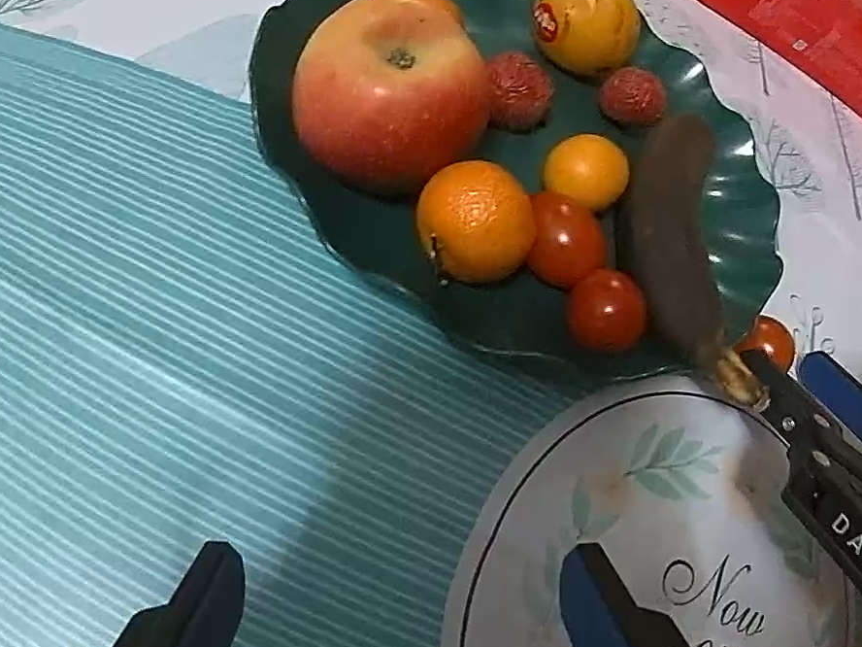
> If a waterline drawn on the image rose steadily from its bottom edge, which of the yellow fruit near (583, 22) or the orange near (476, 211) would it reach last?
the yellow fruit
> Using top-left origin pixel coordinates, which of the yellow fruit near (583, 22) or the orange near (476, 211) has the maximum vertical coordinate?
the orange
